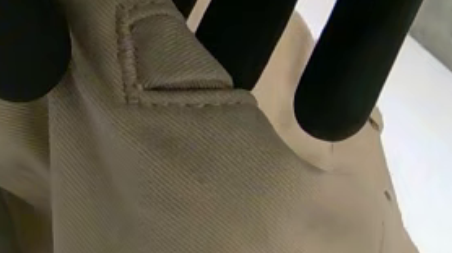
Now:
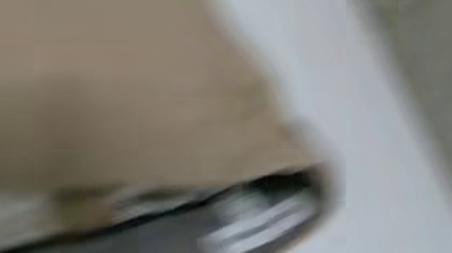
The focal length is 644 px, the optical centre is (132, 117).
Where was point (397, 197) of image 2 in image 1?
[425, 120]
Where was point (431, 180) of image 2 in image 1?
[442, 94]
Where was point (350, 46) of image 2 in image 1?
out of view
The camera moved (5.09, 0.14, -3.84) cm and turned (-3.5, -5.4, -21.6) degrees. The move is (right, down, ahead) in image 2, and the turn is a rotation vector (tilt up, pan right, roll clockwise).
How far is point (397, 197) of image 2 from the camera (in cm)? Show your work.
Same point in image 1: (425, 120)
Lens distortion: small
With the camera's turn undone = (425, 120) rotated by (3.5, 5.4, 21.6) degrees = (483, 205)
Parallax in x = 483 - 397 = 86 px
Pixels from centre = 483 - 132 = 351 px
Depth = (focal length × move right - pixels from centre × move ahead) / parallax = (644 × 5.09 - 351 × (-3.84)) / 86 = (3277.96 - (-1347.84)) / 86 = 4625.8 / 86 = 53.8 cm
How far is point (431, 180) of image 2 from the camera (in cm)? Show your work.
Same point in image 1: (442, 94)
Lens distortion: small
With the camera's turn undone = (442, 94) rotated by (3.5, 5.4, 21.6) degrees = (512, 187)
Parallax in x = 512 - 431 = 81 px
Pixels from centre = 512 - 132 = 380 px
Depth = (focal length × move right - pixels from centre × move ahead) / parallax = (644 × 5.09 - 380 × (-3.84)) / 81 = (3277.96 - (-1459.2)) / 81 = 4737.16 / 81 = 58.5 cm
